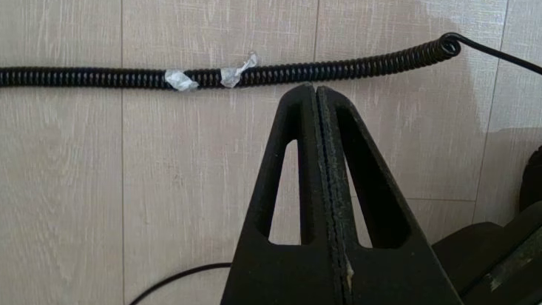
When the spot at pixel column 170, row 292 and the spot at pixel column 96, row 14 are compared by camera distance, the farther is the spot at pixel column 170, row 292.
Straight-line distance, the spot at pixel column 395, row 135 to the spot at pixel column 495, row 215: 141 mm.
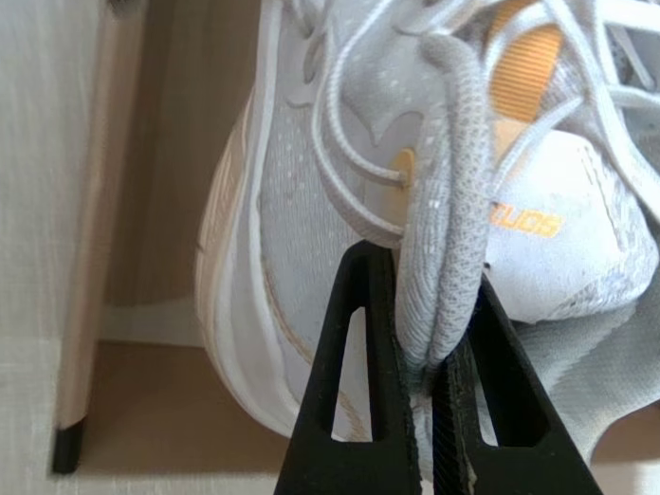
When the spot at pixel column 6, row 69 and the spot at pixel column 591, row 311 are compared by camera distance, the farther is the spot at pixel column 6, row 69.
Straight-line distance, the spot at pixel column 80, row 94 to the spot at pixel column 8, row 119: 32 mm.
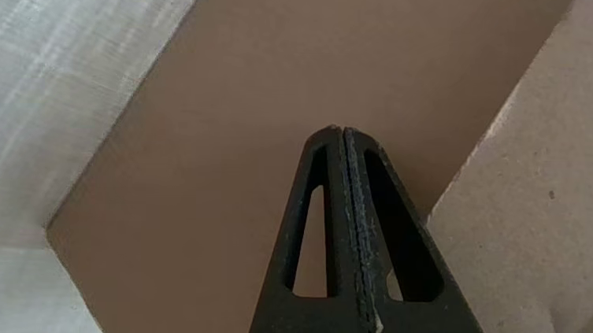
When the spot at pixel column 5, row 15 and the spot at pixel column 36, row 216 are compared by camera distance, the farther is the spot at pixel column 36, row 216.
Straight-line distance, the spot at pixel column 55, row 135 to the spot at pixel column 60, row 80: 20 mm.
